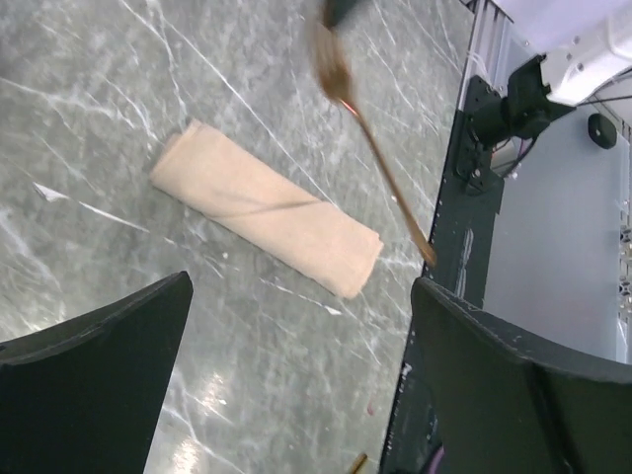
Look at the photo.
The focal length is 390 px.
> For the log: distance between the spot at (66, 143) and the spot at (38, 421)? Measure in centimeters.
34.6
> For the log: distance between the spot at (235, 45) and the spot at (408, 91)? Measure in centimeters.
26.3
> For the log: distance between the spot at (121, 393) and the spot at (358, 290)? Measure in centimeters.
35.4
> What's the distance to the spot at (255, 81) from the camera position? Measure in centimeters.
44.8
> How much farther than the spot at (121, 393) is the spot at (358, 290) from the camera? Measure in centimeters.
33.9
